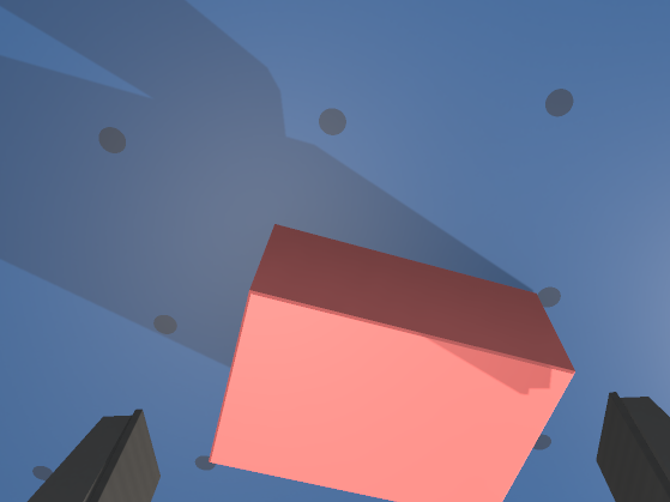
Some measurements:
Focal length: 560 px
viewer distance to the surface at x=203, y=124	98 mm.
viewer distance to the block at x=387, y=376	90 mm.
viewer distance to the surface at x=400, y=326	86 mm.
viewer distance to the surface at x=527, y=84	91 mm.
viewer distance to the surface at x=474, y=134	95 mm.
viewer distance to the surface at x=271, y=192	103 mm.
